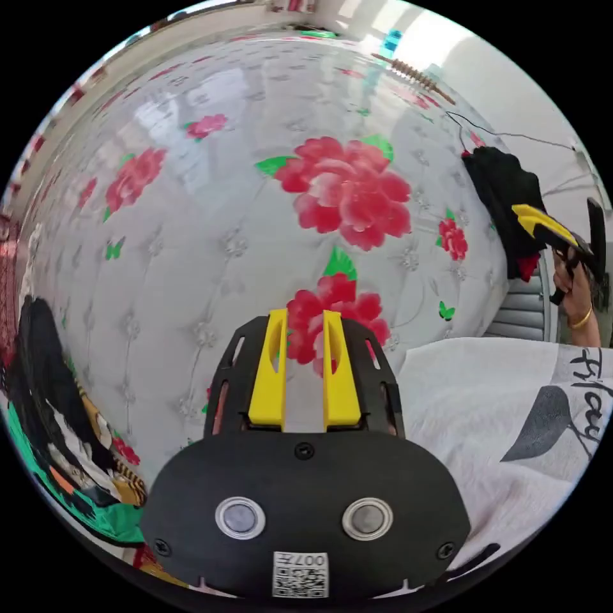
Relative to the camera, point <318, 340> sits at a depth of 21.0 cm.
